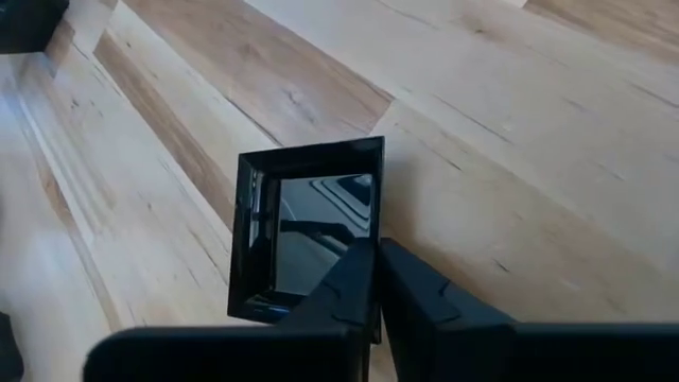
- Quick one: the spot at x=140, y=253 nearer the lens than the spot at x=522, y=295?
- no
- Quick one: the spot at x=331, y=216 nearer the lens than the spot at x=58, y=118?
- yes
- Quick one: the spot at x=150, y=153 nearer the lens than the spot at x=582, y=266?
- no
